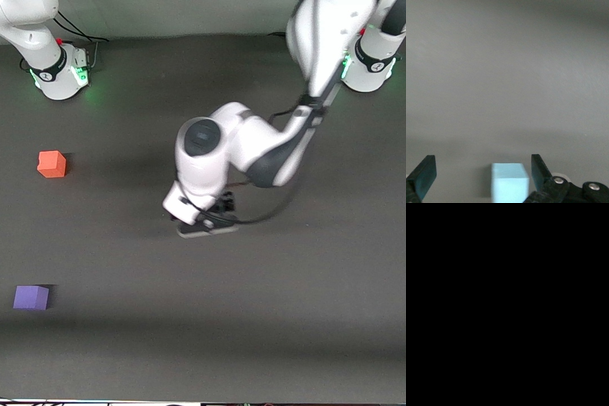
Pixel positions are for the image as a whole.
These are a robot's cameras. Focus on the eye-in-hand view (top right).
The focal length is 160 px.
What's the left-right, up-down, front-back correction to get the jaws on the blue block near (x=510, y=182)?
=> Shift 1.5 inches right, 3.5 inches down and 4.6 inches forward.
